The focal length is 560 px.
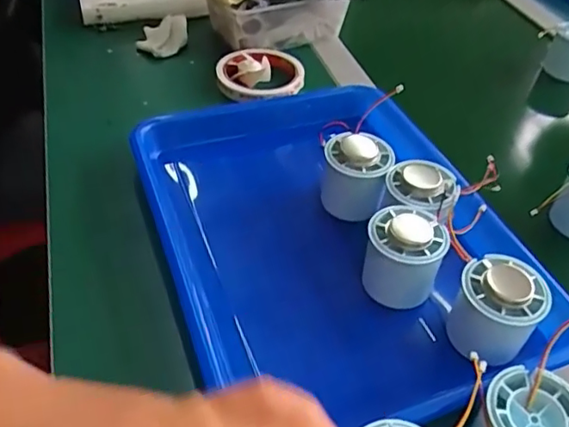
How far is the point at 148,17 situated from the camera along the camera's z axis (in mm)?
671

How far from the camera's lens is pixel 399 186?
1.350ft

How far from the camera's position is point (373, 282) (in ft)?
1.314

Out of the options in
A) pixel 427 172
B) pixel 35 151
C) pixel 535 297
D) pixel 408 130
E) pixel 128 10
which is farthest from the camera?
pixel 35 151

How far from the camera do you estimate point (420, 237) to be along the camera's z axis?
370mm

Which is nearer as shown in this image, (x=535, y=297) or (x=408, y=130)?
(x=535, y=297)

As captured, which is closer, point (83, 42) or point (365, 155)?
point (365, 155)

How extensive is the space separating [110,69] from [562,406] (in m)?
0.578

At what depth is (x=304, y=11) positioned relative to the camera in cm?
62.5

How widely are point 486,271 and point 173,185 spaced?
0.963ft

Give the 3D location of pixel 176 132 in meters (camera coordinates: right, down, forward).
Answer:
(-0.094, -0.072, 0.499)

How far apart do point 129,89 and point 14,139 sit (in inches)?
10.79

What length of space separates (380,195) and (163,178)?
201 millimetres

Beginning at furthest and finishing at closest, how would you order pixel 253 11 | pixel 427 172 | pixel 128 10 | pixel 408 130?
1. pixel 128 10
2. pixel 253 11
3. pixel 408 130
4. pixel 427 172

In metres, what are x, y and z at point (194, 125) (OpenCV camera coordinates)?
(-0.079, -0.078, 0.500)

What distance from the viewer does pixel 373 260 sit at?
39.6cm

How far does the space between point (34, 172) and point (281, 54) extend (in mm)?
475

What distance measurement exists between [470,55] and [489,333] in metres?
1.492

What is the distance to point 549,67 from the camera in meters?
0.677

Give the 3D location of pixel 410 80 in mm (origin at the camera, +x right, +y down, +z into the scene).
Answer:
(403, -426, 1777)

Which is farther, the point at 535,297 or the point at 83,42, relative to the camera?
the point at 83,42

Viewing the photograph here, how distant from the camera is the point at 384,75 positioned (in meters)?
1.762

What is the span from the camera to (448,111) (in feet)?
5.989
